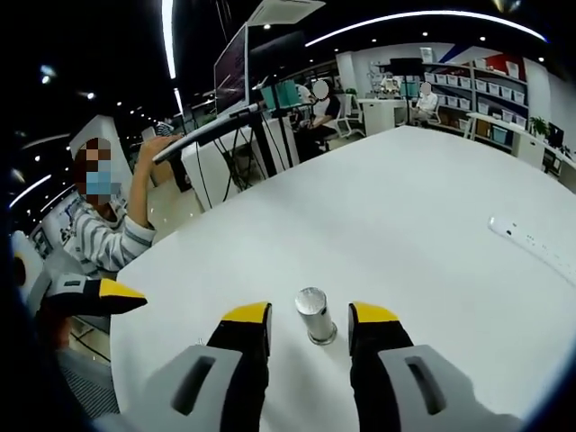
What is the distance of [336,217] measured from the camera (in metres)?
0.272

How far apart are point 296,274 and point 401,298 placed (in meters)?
0.114

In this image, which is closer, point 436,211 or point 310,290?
point 310,290

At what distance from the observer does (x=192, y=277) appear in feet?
0.745

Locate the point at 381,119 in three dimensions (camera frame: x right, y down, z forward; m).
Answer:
(1.293, -1.613, 2.539)

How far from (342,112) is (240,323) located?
8.077ft

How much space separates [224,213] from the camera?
35.2 centimetres

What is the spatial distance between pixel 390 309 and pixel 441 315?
53mm

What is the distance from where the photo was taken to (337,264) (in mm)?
204

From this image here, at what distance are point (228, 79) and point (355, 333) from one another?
23.82 inches

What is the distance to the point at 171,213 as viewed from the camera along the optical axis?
232.2 cm

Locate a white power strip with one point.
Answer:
(535, 245)

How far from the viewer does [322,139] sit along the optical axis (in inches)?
80.51

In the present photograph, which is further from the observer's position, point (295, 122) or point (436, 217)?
point (295, 122)

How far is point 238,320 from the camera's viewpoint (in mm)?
80

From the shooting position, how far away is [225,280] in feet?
0.702

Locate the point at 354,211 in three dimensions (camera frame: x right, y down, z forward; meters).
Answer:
(0.080, -0.014, 0.275)

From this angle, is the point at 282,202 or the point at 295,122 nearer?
the point at 282,202
